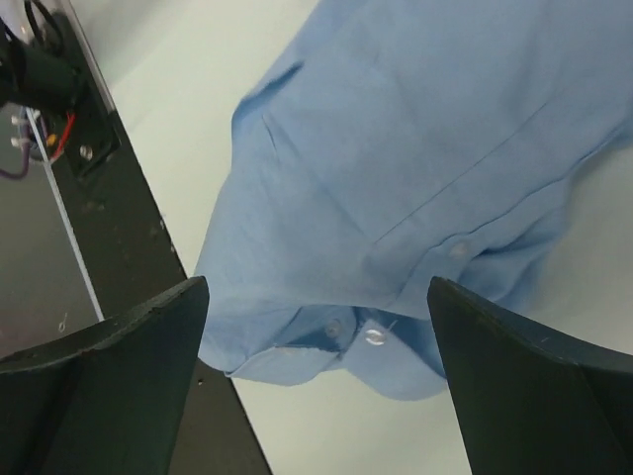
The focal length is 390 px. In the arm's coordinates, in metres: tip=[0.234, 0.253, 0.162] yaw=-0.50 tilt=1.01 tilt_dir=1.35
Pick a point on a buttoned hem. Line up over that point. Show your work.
Buttoned hem: pixel (371, 332)
Where the gripper would land: (363, 278)
Offset right in the image: about -0.004 m
Offset up in the image: about -0.032 m
Image right, in the arm's axes = (cos(yaw), sin(yaw)) = (cos(-0.50), sin(-0.50)) = (0.878, -0.479)
Image up, in the arm's axes = (-sin(yaw), cos(yaw)) = (0.479, 0.878)
Move = offset right * image right + offset up * image up = -0.004 * (0.878, -0.479) + (-0.032) * (0.479, 0.878) = (-0.019, -0.026) m
Target = tip + move = (0.234, 0.253) + (-0.019, -0.026) = (0.215, 0.227) m
Distance to move = sqrt((-0.019)^2 + (-0.026)^2) = 0.032 m
Already lined up (within 0.02 m)? 0.032 >= 0.02, so no
